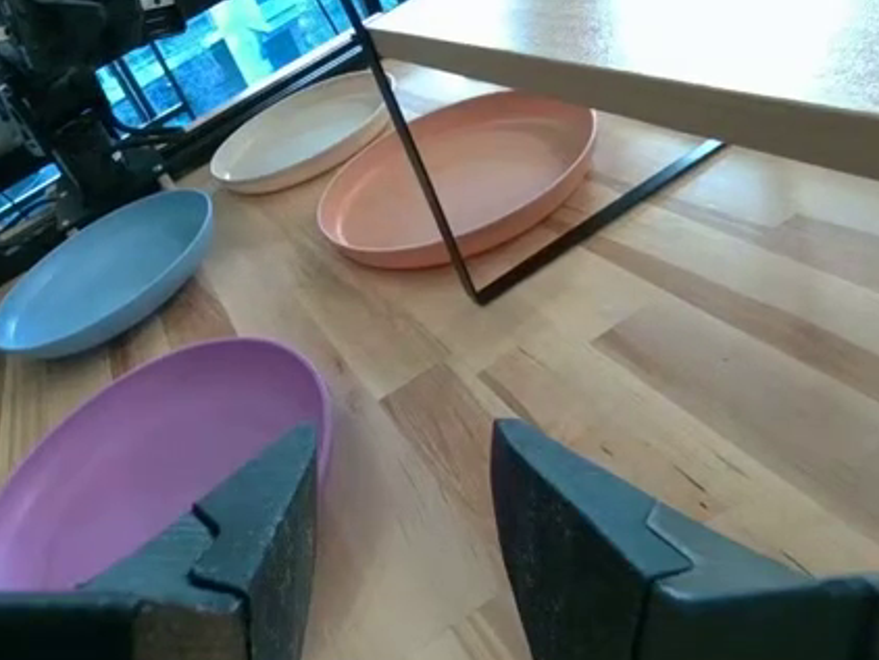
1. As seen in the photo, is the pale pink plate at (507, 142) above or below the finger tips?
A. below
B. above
B.
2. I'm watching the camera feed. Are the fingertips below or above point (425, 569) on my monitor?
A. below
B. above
B.
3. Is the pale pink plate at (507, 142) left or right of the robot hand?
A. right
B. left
A.
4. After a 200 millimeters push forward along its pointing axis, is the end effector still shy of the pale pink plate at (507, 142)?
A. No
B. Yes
B.
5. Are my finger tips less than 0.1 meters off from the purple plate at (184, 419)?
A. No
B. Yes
A.
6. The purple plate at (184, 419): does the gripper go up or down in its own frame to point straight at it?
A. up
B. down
B.
